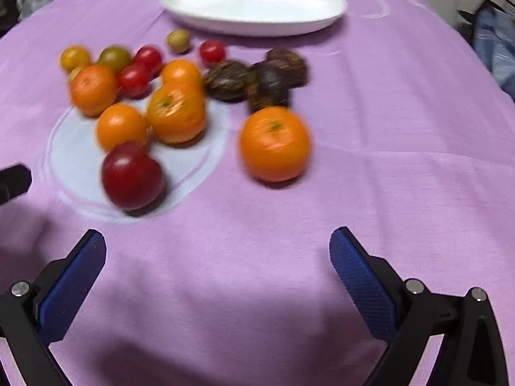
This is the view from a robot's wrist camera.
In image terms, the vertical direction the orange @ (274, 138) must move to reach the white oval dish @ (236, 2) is up.
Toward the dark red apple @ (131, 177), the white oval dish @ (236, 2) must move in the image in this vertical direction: down.
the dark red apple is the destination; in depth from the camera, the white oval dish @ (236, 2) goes closer
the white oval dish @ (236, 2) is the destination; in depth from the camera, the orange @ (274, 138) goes farther
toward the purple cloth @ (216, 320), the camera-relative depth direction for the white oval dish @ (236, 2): closer
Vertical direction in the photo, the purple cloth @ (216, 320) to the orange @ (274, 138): up.
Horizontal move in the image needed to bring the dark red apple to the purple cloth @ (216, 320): right.
